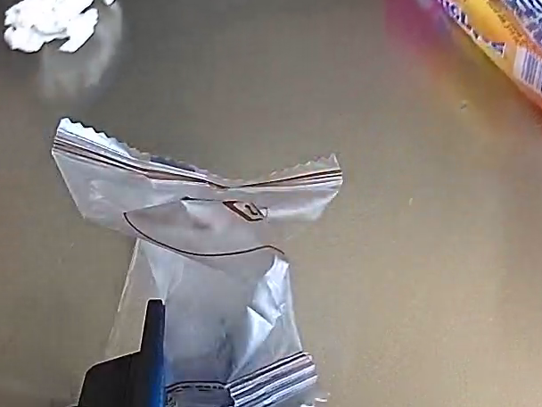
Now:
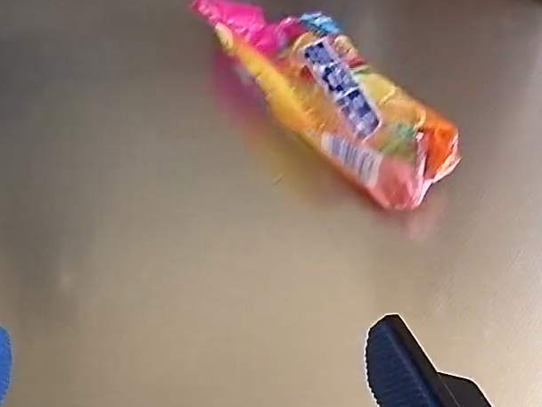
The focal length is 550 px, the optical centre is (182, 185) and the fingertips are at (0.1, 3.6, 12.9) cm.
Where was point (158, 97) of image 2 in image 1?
[330, 14]
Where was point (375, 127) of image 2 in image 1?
out of view
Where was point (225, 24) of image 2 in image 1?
out of view
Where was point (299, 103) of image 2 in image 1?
[495, 14]
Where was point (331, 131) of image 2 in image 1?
[528, 48]
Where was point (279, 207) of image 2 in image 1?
[466, 133]
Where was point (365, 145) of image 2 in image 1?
out of view
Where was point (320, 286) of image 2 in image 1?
[509, 230]
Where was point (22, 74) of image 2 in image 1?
out of view
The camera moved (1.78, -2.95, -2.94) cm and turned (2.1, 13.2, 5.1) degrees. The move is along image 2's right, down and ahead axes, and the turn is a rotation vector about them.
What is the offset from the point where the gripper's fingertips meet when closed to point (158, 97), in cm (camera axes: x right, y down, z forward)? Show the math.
Match in image 1: (330, 14)
Lens distortion: too large to triangulate
Depth by eye: about 29.5 cm
Right of the camera = (x - centre x) * depth / focal length = (158 - 182) * 29.5 / 550 = -1.3 cm
Down from the camera = (y - centre y) * depth / focal length = (97 - 185) * 29.5 / 550 = -4.7 cm
Offset = (right, down, depth) - fingertips = (-1.3, -4.7, 29.5) - (0.1, 3.6, 12.9) = (-1.4, -8.3, 16.6) cm
Would closing now pinch that exact spot? no
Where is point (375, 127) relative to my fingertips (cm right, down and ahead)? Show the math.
Match in image 1: out of view, so can't triangulate
Depth by eye: about 22.9 cm
Right of the camera: about 8.4 cm
Down from the camera: about -2.6 cm
Offset = (right, down, depth) - fingertips = (8.4, -2.6, 22.9) - (0.1, 3.6, 12.9) = (8.3, -6.2, 10.0) cm
Would closing now pinch that exact spot? no
